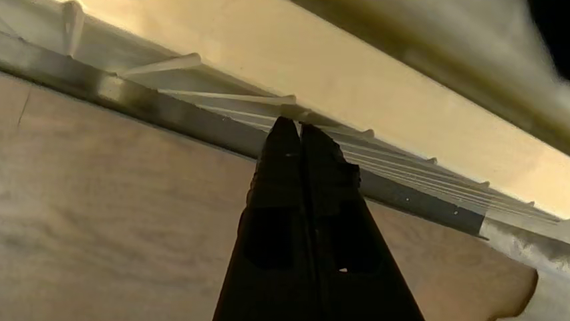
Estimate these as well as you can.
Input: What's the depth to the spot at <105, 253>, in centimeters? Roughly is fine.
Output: The camera is 48 cm from the spot at <105, 253>.
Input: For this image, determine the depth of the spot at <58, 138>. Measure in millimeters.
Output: Close to 444 mm.
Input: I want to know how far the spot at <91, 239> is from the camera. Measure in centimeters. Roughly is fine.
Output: About 47 cm.
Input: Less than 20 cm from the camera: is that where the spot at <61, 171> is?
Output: Nope.
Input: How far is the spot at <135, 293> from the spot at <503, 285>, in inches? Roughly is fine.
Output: Roughly 26 in in a straight line.
